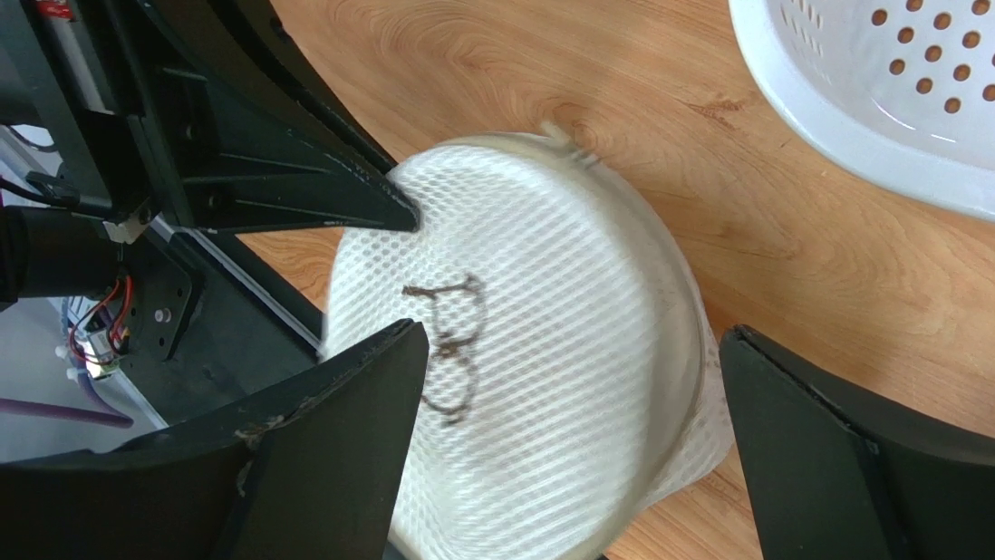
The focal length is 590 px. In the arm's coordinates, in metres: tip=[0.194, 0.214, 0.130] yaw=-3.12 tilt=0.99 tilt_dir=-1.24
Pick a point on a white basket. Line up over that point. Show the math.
White basket: at (968, 86)
Spot straight below the gripper: (624, 322)
Offset right in the picture ≈ 0.107 m
Offset up in the picture ≈ 0.083 m
Picture right, in the arm's axes = (cos(yaw), sin(yaw)) = (cos(-3.12), sin(-3.12)) = (-1.000, -0.022)
Picture up, in the arm's axes = (-sin(yaw), cos(yaw)) = (0.022, -1.000)
Move = offset right × picture right + offset up × picture up = 0.107 × (-1.000, -0.022) + 0.083 × (0.022, -1.000) = (-0.105, -0.085) m
Target = tip + move = (0.194, 0.214) + (-0.105, -0.085) = (0.089, 0.129) m
Distance to move = √((-0.105)² + (-0.085)²) = 0.135 m
Lined up before moving (within 0.02 m)? 0.135 ≥ 0.02, so no
